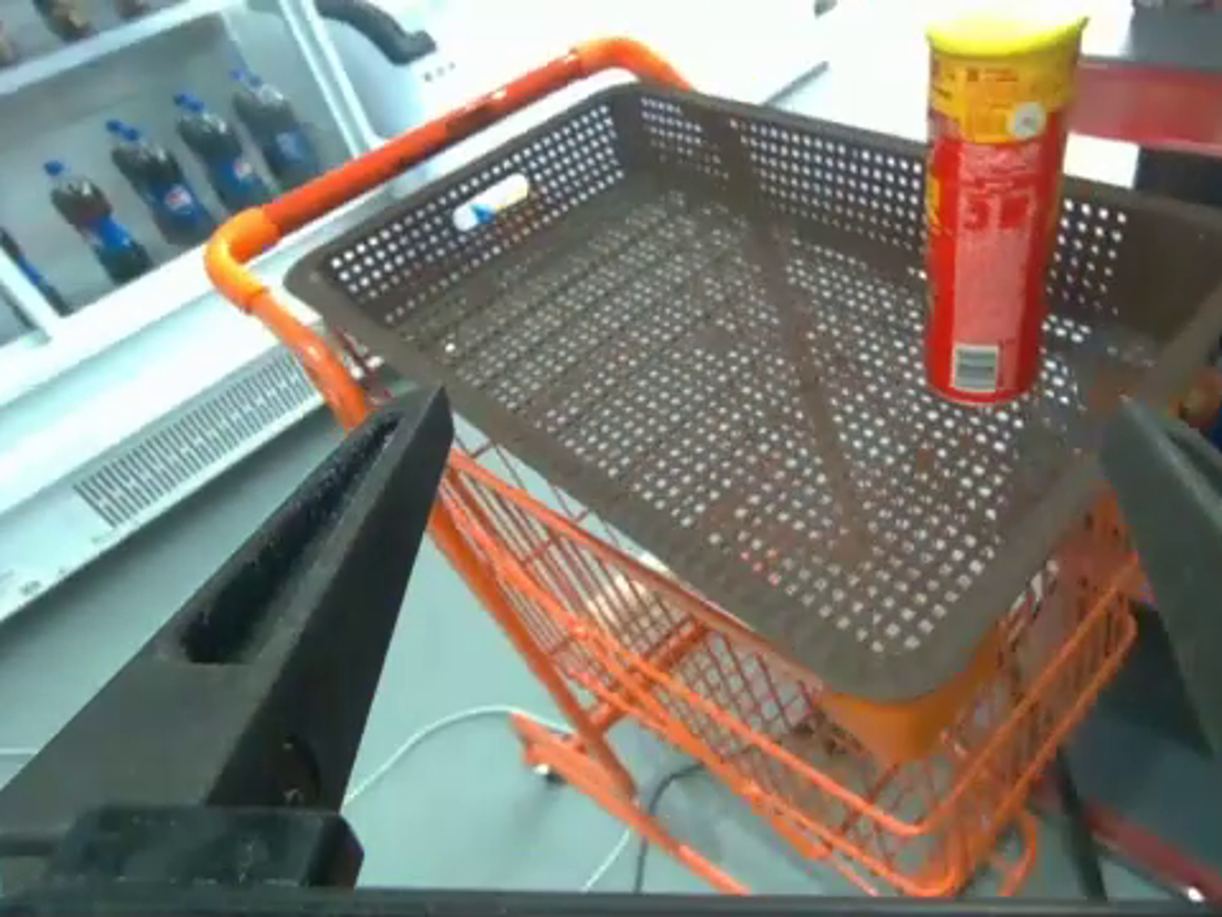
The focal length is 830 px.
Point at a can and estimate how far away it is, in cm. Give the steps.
Pixel: (994, 207)
Opposite edges: (927, 210), (1057, 213)
Span in pixels = √((1057 − 927)² + (213 − 210)²) = 130 px
Physical span ≈ 6.0 cm
Depth = focal length × physical span / span in pixels = 830 × 6.0 / 130 = 38.3 cm
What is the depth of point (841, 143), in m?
0.585
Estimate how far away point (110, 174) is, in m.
1.631
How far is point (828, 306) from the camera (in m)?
0.576
